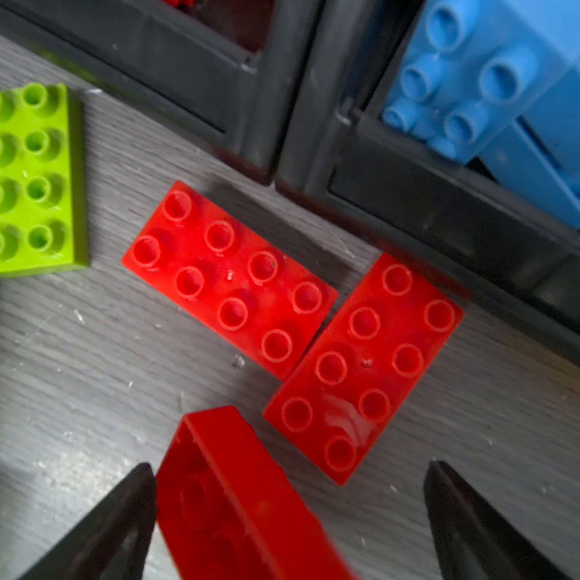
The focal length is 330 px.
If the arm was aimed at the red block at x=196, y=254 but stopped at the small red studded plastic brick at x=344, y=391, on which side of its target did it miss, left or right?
right
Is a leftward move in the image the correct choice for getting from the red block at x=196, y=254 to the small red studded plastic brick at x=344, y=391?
no
